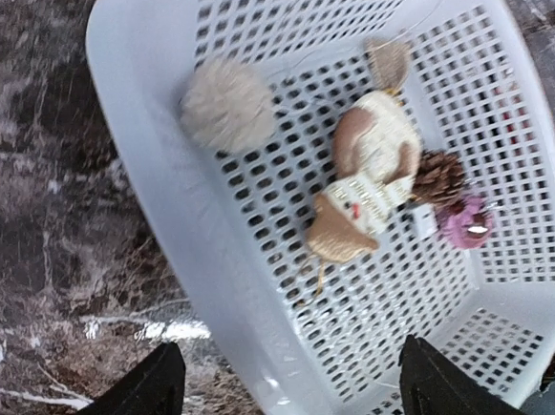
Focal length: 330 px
> If a laser pointer held at the fluffy ball put its dot on the pine cone, in which direction across the image was it shining, right or left?
right
> If the camera were centred on the fluffy ball and should pan to centre the pine cone, which pan direction would be an error, right or left?
left
